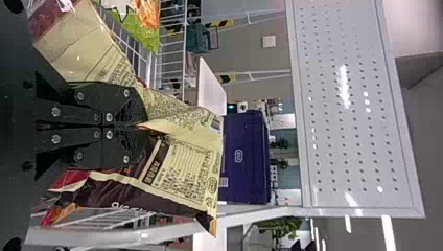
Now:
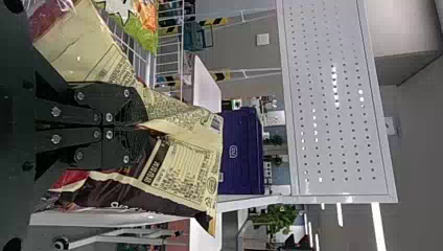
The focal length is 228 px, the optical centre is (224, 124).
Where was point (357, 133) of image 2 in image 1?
[377, 138]
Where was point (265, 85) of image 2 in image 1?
[272, 87]
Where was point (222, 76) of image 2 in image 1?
[227, 79]
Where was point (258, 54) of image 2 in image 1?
[265, 56]
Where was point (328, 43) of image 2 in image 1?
[342, 43]
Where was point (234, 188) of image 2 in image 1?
[239, 194]
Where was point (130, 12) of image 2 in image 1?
[128, 7]
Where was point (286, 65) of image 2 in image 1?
[297, 65]
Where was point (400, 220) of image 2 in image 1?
[413, 228]
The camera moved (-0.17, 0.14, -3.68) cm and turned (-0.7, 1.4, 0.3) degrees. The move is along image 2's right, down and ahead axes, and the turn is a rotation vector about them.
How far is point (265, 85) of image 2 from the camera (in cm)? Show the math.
In image 1: (272, 87)
Lens distortion: small
Corrected for the turn = (272, 87) rotated by (0.7, -1.4, -0.3) degrees = (266, 84)
Shift in x = 266 - 265 = 1 px, too small to triangulate
Estimated depth: about 249.4 cm
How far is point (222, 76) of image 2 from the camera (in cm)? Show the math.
In image 1: (227, 79)
Lens distortion: small
Corrected for the turn = (227, 79) rotated by (0.7, -1.4, -0.3) degrees = (221, 76)
Shift in x = 221 - 222 = -1 px, too small to triangulate
Estimated depth: about 237.5 cm
